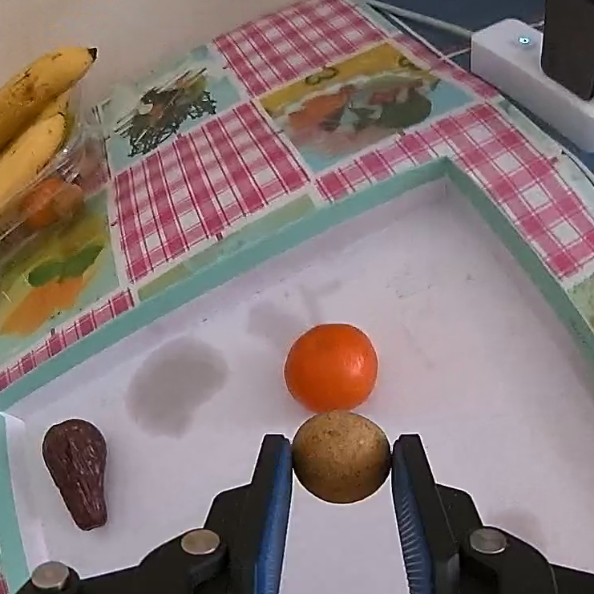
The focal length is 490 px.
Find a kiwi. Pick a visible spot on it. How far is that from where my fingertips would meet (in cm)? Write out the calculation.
Where the fingertips would meet: pixel (340, 458), depth ≈ 12.9 cm
Kiwi: pixel (340, 450), depth ≈ 11.7 cm
Forward = object depth - fingertip depth = 11.7 - 12.9 = -1.2 cm
Right of the fingertips ≈ 0.0 cm
Down from the fingertips ≈ -0.6 cm
Total distance = √(forward² + right² + down²) = √((-1.2)² + 0.0² + (-0.6)²) = 1.3 cm
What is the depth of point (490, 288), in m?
0.228
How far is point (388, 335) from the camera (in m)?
0.230
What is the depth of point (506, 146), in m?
0.261
